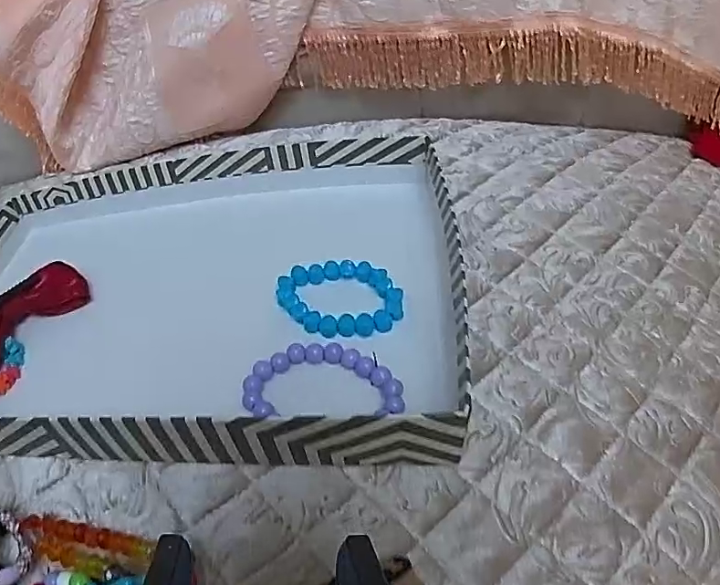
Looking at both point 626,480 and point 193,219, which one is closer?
point 626,480

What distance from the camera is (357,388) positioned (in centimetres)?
25.7

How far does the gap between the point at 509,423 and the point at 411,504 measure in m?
0.059

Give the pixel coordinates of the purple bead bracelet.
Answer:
(323, 380)

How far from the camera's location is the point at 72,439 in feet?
0.731

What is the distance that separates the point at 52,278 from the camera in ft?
1.070

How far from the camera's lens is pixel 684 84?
42.9cm

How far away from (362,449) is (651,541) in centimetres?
12.6

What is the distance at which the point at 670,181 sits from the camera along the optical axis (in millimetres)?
400

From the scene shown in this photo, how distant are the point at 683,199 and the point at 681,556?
0.945ft

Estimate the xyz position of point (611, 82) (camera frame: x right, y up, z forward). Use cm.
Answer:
(22.0, 18.8, 43.0)

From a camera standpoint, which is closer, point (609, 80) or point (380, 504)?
point (380, 504)

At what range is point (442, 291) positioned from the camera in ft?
0.979

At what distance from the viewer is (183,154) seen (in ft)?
1.609

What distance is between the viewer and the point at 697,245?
13.14 inches

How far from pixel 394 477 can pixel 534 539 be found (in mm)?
63

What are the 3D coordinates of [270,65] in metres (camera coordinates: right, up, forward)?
(-0.066, 0.193, 0.442)

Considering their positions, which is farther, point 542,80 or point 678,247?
point 542,80
